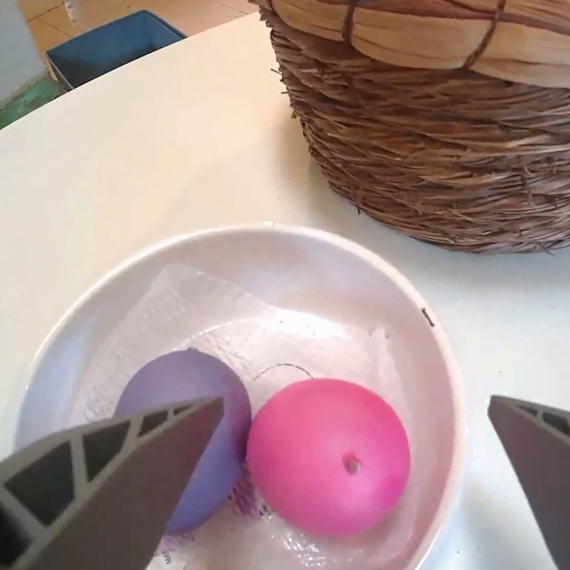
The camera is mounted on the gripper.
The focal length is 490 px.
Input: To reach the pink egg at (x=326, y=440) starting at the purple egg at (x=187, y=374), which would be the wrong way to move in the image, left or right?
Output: left
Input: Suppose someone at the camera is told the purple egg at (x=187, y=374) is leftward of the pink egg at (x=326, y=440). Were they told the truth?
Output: yes
